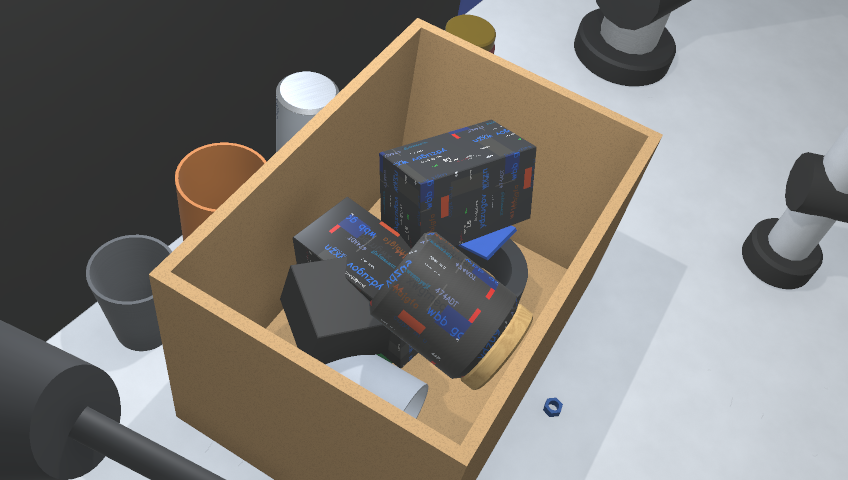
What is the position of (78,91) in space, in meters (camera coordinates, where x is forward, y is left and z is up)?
(1.167, 0.472, 0.203)

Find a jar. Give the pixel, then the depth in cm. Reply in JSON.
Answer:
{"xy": [451, 311], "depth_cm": 61.8}

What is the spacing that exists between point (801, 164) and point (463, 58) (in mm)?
379

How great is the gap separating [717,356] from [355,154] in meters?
0.43

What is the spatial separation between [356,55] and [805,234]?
1086 mm

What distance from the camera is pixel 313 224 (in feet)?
2.45

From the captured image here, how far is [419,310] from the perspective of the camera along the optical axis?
619mm

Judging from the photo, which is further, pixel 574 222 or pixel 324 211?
pixel 574 222

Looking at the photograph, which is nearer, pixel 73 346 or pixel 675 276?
pixel 73 346

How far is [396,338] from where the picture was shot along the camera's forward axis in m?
0.71

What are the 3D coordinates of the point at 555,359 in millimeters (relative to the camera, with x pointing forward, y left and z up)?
(871, -134, -122)

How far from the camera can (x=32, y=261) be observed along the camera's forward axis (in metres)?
1.28

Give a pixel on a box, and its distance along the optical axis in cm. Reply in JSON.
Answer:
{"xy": [458, 184], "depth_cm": 70.5}

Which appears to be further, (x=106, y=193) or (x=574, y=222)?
(x=106, y=193)

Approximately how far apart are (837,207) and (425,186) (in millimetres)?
460

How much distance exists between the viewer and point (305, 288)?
2.266ft

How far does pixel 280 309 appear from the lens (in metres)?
0.85

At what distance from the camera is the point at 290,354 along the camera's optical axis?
58.2cm

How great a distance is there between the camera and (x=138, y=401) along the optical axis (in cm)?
78.1
